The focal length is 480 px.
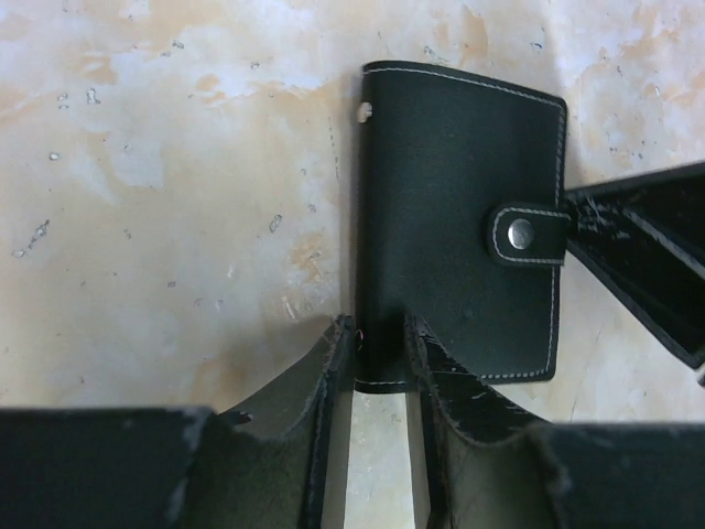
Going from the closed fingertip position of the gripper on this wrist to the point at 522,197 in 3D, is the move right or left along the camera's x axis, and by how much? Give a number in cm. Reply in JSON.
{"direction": "right", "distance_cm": 5.3}

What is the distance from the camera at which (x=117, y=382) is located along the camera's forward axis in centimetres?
12.9

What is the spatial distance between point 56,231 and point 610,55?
24.0 cm

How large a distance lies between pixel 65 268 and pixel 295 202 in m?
0.065

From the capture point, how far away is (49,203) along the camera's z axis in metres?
0.125

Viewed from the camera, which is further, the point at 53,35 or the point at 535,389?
the point at 535,389

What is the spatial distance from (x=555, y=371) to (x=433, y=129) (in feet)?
0.370

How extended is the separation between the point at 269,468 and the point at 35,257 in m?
0.103

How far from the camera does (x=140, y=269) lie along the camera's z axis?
0.435 feet

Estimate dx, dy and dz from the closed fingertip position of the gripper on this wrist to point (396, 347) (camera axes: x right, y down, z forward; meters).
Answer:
(0.006, 0.007, 0.004)

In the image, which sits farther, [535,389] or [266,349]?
[535,389]

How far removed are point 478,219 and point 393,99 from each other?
4.9cm

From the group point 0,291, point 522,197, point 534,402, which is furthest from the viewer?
point 534,402

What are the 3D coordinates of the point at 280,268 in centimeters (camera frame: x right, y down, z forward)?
(-2.2, 0.1, 14.9)

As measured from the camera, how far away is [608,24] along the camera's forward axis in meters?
0.222

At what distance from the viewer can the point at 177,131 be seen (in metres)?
0.139

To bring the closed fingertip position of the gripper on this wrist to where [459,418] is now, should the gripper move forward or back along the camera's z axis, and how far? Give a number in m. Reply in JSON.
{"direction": "back", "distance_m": 0.075}

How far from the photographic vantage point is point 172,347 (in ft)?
0.442

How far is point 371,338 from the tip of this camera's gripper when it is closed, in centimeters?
0.5

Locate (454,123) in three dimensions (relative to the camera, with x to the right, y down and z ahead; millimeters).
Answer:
(34, -47, 158)

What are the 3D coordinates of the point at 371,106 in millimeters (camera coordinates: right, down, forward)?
(6, -51, 154)

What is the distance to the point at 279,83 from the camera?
0.152 m

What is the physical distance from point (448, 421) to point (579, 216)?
0.122 metres

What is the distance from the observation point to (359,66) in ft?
0.539

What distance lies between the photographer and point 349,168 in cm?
16.0

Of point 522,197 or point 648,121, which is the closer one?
point 522,197

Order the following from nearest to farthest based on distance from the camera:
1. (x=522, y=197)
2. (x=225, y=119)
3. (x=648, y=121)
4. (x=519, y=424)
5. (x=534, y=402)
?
(x=519, y=424) → (x=225, y=119) → (x=522, y=197) → (x=534, y=402) → (x=648, y=121)
